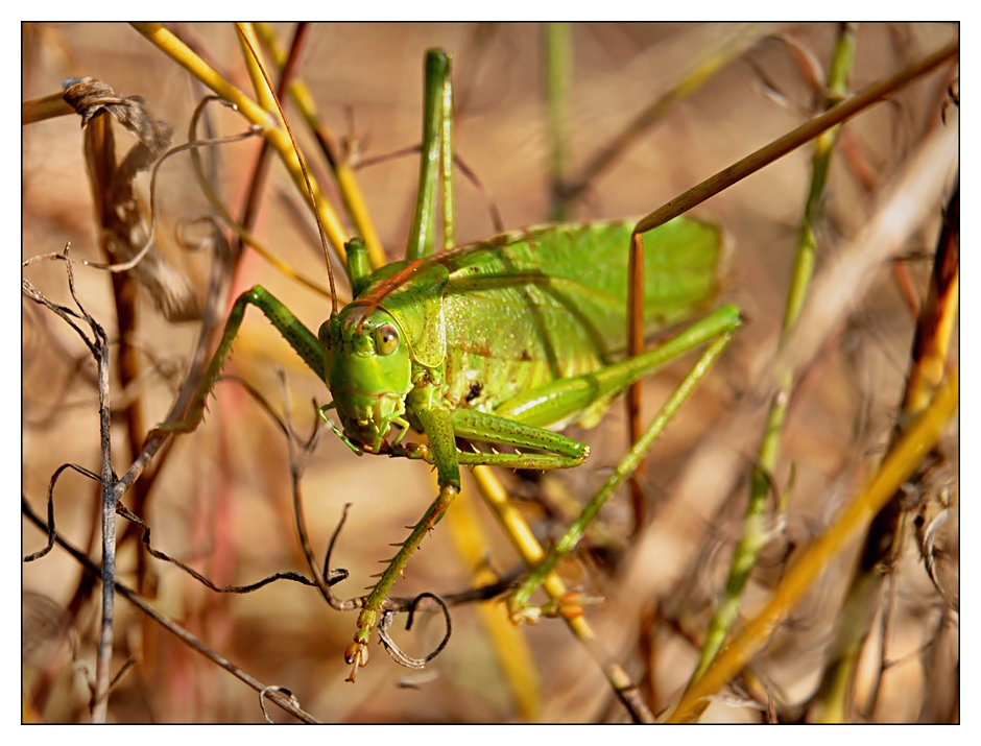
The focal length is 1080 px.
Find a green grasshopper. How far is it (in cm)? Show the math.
Position in the image: (489, 341)
Edges: (176, 430), (719, 247)
Apparent span = √((719 - 176)² + (430 - 247)²) = 573 px
Physical span ≈ 5.8 cm
Distance from the camera = focal length · physical span / apparent span = 1080 · 5.8 / 573 = 10.9 cm
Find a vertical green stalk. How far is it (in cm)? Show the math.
Position in the image: (788, 378)
Edges: (689, 686), (851, 28)
Apparent span = √((851 - 689)² + (686 - 28)²) = 678 px
Physical span ≈ 6.8 cm
Distance from the camera = focal length · physical span / apparent span = 1080 · 6.8 / 678 = 10.8 cm
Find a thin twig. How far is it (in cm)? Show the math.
Position in the image: (173, 627)
Edges: (21, 508), (319, 721)
Apparent span = √((319 - 21)² + (721 - 508)²) = 366 px
Physical span ≈ 3.1 cm
Distance from the camera = focal length · physical span / apparent span = 1080 · 3.1 / 366 = 9.1 cm
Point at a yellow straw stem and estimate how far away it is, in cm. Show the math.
Position in the image: (824, 550)
Edges: (677, 722), (956, 381)
Apparent span = √((956 - 677)² + (722 - 381)²) = 441 px
Physical span ≈ 4.0 cm
Distance from the camera = focal length · physical span / apparent span = 1080 · 4.0 / 441 = 9.8 cm
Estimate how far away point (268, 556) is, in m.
0.145
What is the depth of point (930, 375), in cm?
10.1
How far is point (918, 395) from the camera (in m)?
0.101
